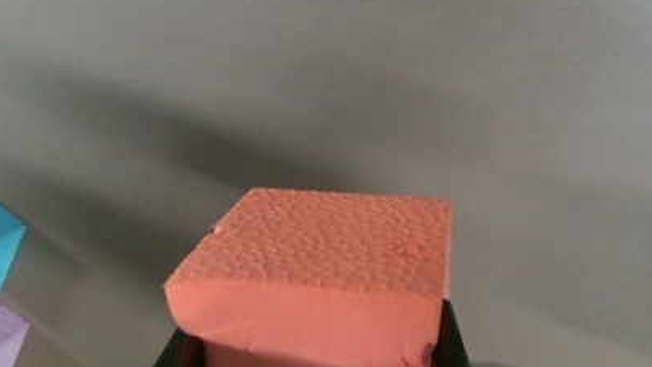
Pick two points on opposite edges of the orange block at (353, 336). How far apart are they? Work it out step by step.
True size ≈ 5.1 cm
Edge pixels: (200, 336), (436, 336)
Size in pixels = 436 − 200 = 236 px
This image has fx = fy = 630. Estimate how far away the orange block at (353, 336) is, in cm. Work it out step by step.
Depth = focal length × true size ÷ size in pixels = 630 × 5.1 ÷ 236 = 13.6 cm
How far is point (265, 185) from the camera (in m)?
0.339
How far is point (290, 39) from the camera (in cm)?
31.6
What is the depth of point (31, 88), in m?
0.373
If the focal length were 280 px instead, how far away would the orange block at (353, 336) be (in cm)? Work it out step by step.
Depth = focal length × true size ÷ size in pixels = 280 × 5.1 ÷ 236 = 6.1 cm
